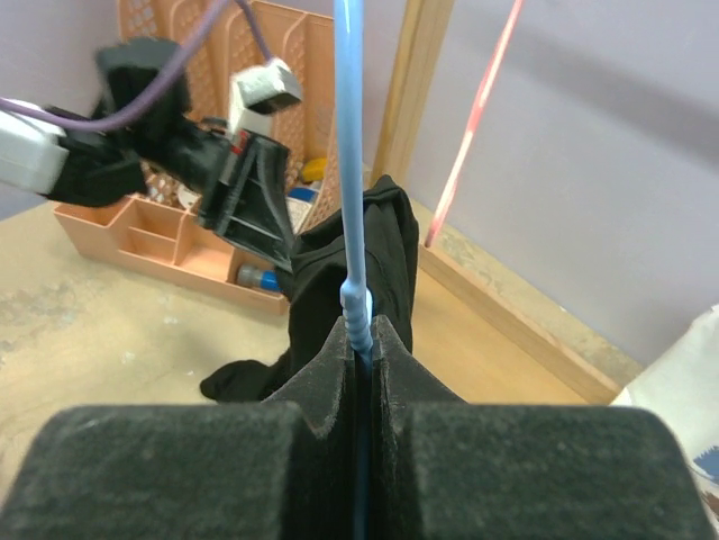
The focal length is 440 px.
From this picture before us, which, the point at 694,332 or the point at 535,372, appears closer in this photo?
the point at 694,332

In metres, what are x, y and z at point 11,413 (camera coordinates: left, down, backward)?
(0.414, 0.160, -0.508)

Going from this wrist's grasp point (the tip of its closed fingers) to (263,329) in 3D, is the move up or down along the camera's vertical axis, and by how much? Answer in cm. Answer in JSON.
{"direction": "down", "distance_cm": 5.7}

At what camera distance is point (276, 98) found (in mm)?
384

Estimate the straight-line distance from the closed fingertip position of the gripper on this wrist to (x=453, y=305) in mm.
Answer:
531

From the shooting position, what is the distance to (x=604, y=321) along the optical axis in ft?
2.14

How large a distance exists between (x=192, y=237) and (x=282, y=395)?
1.979 feet

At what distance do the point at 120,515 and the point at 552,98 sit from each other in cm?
62.3

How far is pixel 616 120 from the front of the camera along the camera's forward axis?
1.674ft

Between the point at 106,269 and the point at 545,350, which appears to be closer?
the point at 545,350

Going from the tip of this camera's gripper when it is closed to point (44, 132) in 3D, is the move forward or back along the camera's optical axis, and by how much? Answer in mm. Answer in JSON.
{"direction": "forward", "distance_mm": 198}

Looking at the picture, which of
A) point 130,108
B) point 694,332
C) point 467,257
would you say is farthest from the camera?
point 467,257

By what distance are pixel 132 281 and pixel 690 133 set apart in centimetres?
72.2

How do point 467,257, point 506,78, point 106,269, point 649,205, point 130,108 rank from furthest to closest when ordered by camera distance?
point 467,257 > point 106,269 > point 506,78 > point 649,205 > point 130,108

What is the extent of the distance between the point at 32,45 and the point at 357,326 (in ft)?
2.43

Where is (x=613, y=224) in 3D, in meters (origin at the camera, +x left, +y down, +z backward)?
(-0.323, -0.067, -0.572)

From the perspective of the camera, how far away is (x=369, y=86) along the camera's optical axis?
748 mm

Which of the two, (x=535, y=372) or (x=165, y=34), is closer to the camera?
(x=535, y=372)

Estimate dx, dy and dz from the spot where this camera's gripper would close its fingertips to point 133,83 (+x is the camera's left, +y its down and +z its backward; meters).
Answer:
(0.191, -0.173, -0.208)

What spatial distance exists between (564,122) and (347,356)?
0.56m

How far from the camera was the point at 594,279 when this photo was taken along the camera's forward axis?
2.073ft

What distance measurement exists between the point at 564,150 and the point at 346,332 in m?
0.55

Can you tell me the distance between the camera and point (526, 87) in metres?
0.56

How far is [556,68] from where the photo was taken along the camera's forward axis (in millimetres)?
526

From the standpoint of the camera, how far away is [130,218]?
0.61 m

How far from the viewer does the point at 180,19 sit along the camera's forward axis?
0.63 m

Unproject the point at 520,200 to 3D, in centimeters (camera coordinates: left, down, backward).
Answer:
(-22.9, -11.1, -65.5)
